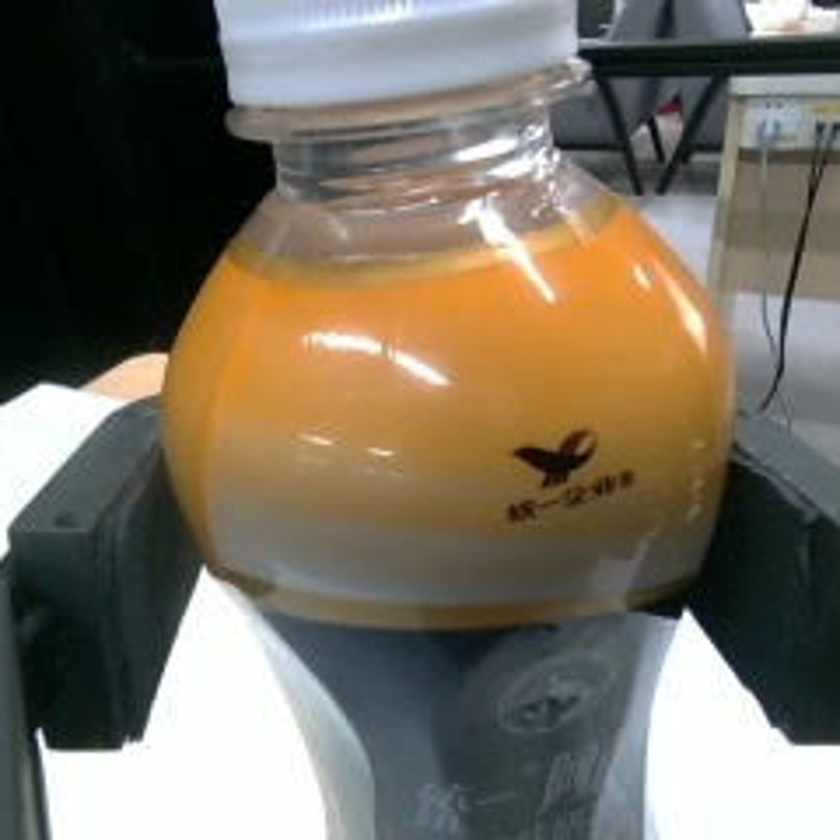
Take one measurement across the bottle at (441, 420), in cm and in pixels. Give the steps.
Real size ≈ 5.6 cm
Edges: (166, 420), (729, 420)
Size in pixels = 729 - 166 = 563 px
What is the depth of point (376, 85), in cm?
6.4
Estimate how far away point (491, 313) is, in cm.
6.5
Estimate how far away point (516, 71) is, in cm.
6.6
